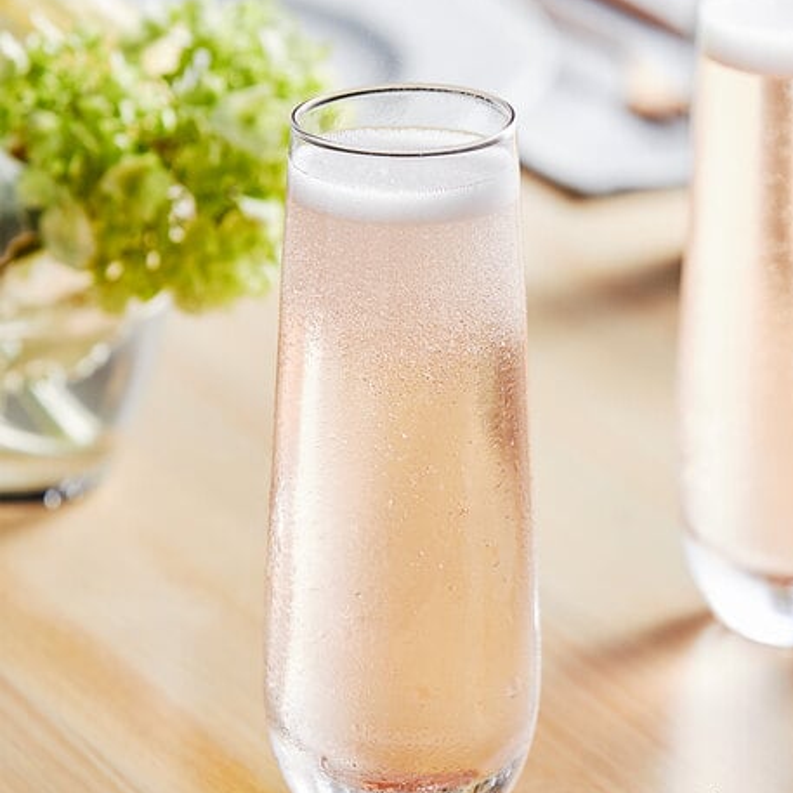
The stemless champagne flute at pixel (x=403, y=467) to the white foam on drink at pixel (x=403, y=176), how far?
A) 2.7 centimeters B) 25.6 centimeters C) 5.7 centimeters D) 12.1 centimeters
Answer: C
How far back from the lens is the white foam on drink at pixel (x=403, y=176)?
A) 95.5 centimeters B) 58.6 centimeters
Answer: B
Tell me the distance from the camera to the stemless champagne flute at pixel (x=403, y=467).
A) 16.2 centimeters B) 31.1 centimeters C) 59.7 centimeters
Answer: C
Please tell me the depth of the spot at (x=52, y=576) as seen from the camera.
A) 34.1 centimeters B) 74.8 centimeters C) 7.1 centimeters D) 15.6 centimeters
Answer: B
